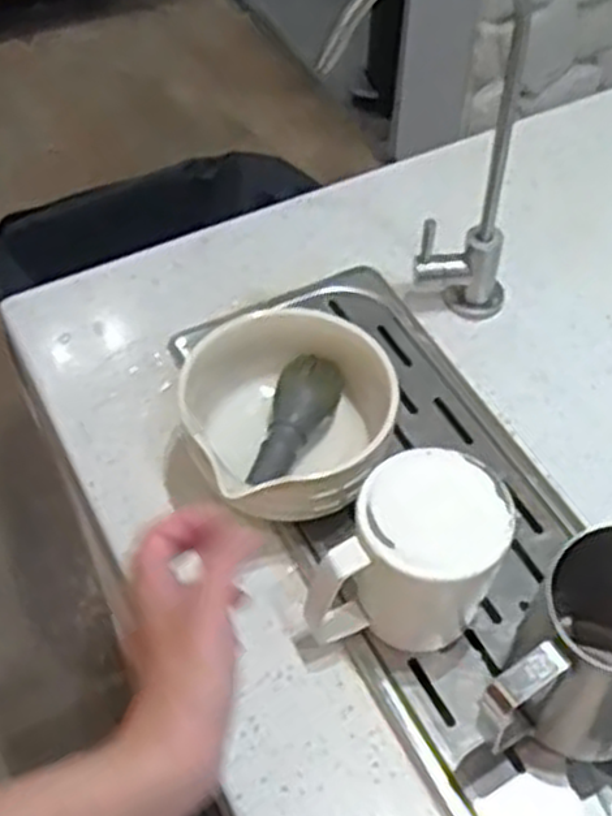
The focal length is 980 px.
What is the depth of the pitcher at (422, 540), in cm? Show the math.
Edges: (440, 448), (332, 644)
Physical size ≈ 11.6 cm
Size in the image = √((440 − 332)² + (644 − 448)²) = 224 px
Depth = focal length × physical size / size in the image = 980 × 11.6 / 224 = 50.8 cm
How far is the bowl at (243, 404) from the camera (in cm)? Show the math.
Edges: (178, 412), (398, 412)
Physical size ≈ 13.0 cm
Size in the image = 398 − 178 = 220 px
Depth = focal length × physical size / size in the image = 980 × 13.0 / 220 = 57.9 cm
